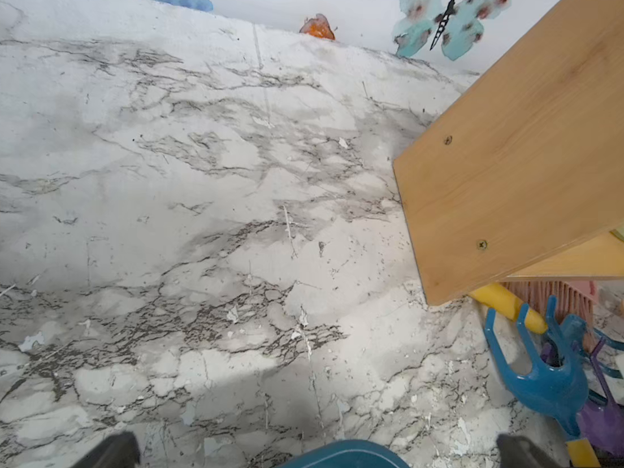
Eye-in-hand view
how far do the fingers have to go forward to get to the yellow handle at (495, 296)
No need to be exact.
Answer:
9 in.
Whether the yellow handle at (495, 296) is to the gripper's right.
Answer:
yes
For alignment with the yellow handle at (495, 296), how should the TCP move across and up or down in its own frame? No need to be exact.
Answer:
6 in to the right; 4 in down.
